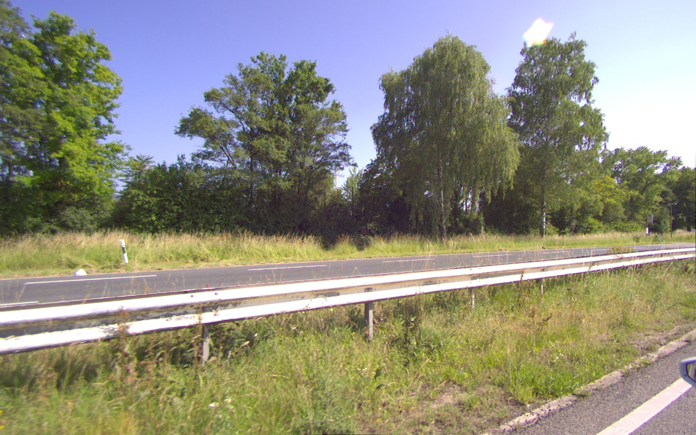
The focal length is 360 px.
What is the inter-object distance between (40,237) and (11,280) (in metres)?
9.08

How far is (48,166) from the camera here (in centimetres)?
1889

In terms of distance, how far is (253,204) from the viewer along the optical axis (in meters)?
27.5

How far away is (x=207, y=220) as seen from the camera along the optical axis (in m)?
24.4

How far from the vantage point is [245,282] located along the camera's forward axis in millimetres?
11204

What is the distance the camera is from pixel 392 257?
19.5 metres

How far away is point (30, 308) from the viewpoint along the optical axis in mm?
7941

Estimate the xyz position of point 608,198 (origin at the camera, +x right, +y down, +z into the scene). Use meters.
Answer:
(42.87, -3.45, 59.42)

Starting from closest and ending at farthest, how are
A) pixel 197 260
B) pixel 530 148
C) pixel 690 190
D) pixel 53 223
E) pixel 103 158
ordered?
pixel 197 260
pixel 53 223
pixel 103 158
pixel 530 148
pixel 690 190

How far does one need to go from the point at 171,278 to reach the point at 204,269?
2464mm

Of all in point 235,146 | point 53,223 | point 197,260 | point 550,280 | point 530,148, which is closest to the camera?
point 550,280

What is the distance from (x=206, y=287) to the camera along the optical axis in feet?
34.0

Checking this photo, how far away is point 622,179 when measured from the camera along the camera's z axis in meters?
63.4

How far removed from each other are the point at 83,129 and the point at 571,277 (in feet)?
73.3

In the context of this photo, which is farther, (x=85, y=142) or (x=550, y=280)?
(x=85, y=142)

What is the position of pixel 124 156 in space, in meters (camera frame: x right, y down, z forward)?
(-15.21, -4.14, 24.01)

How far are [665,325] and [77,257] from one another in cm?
1780

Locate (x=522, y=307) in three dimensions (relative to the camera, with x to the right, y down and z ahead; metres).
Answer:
(2.84, 1.39, 5.89)

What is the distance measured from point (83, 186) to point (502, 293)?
842 inches

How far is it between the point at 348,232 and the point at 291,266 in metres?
15.1

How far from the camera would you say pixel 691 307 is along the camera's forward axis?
6775 millimetres

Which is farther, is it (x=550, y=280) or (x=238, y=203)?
(x=238, y=203)

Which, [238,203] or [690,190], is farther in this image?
[690,190]
